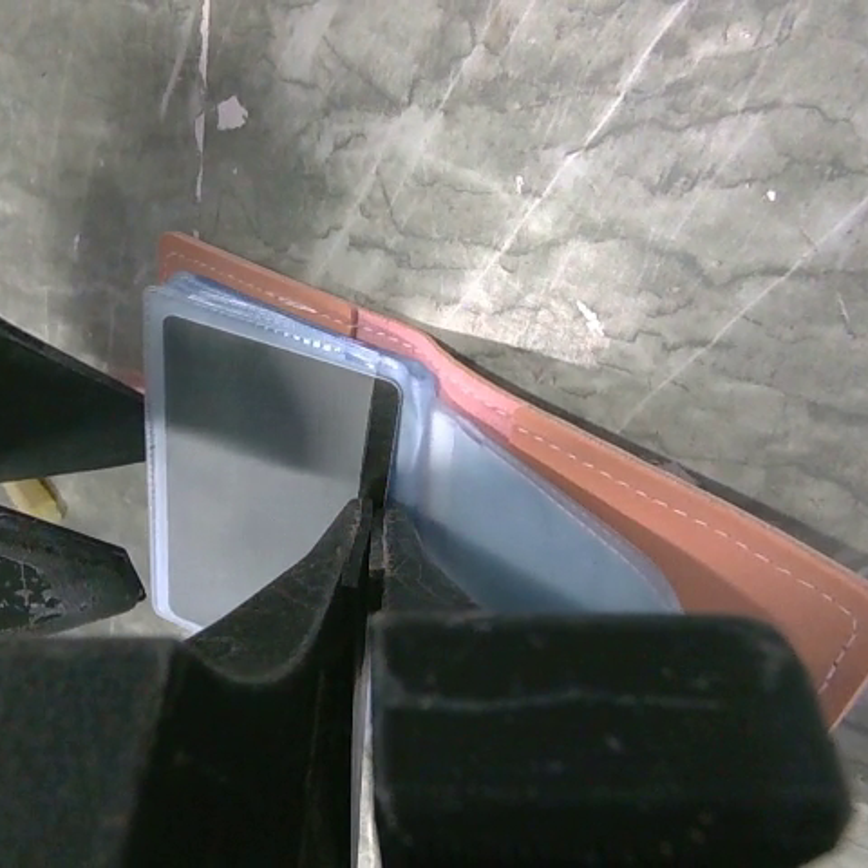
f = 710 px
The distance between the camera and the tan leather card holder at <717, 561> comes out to 4 in.
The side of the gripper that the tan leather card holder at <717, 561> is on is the right.
